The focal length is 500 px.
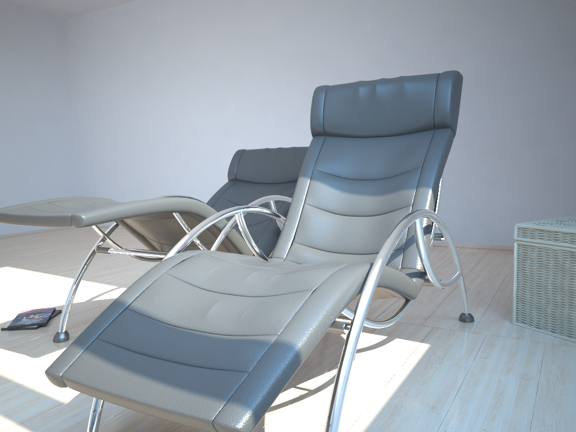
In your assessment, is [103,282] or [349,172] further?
[103,282]

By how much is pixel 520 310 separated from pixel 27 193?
623cm

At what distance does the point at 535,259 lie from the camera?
2.38 metres

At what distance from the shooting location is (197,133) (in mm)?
6072

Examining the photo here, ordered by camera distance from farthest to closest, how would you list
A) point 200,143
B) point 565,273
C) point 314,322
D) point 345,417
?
point 200,143
point 565,273
point 345,417
point 314,322

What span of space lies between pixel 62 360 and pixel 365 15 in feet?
14.7

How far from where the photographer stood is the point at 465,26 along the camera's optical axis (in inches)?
174

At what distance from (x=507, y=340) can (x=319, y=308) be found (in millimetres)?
1461

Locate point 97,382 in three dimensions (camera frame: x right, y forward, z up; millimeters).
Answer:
(-455, 1192, -397)

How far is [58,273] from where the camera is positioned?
4106 millimetres

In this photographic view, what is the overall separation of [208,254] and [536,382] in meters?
1.31

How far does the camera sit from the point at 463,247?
4638 mm

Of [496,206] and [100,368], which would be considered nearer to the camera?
[100,368]

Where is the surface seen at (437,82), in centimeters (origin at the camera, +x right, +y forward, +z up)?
(69, 230, 61)

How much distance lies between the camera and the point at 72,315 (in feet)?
9.53

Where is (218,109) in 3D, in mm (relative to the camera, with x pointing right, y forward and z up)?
(-818, 5872, 1248)

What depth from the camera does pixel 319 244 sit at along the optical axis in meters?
2.23

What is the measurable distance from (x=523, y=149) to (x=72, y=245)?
15.4ft

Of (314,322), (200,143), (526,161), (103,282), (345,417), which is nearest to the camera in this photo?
(314,322)

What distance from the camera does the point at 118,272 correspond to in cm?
405

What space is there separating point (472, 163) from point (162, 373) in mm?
3965

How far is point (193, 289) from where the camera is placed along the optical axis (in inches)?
58.6

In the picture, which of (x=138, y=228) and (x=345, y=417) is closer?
(x=345, y=417)
